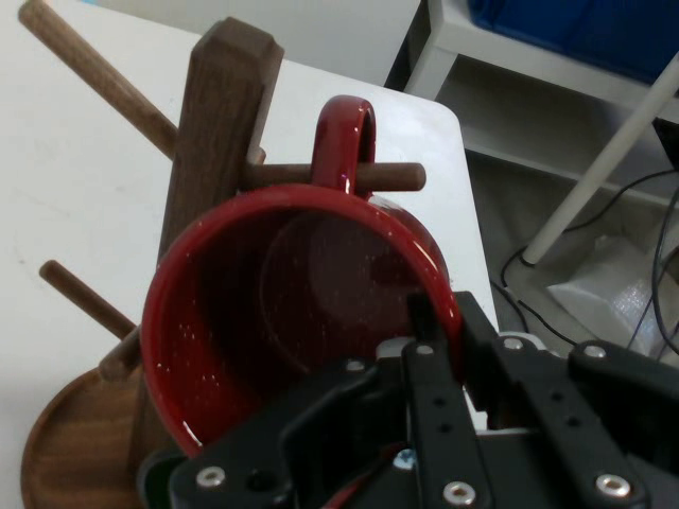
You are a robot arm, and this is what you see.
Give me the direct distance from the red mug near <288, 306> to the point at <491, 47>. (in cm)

around 101.6 cm

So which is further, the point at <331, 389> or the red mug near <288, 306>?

the red mug near <288, 306>

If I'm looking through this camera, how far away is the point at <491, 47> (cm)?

around 114.4 cm

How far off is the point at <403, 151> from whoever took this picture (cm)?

around 69.4 cm

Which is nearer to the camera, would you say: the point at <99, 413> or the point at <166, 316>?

the point at <166, 316>

